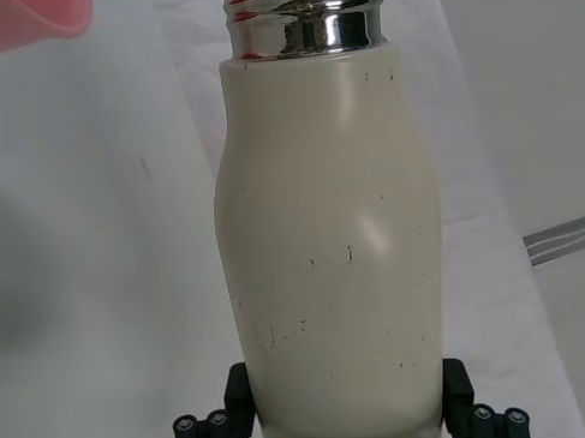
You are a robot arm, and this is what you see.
**Question:** Distance of the spot at pixel (472, 323) from camera < 1400 mm?
1: No
2: Yes
**Answer:** 2: Yes

**Question:** Distance of the spot at pixel (41, 70) from camera < 490 mm?
1: Yes
2: No
**Answer:** 1: Yes

**Question:** Distance of the spot at pixel (112, 143) from camera < 680 mm?
1: Yes
2: No
**Answer:** 1: Yes

**Question:** Distance of the spot at pixel (557, 228) from camera < 2000 mm?
1: Yes
2: No
**Answer:** 1: Yes

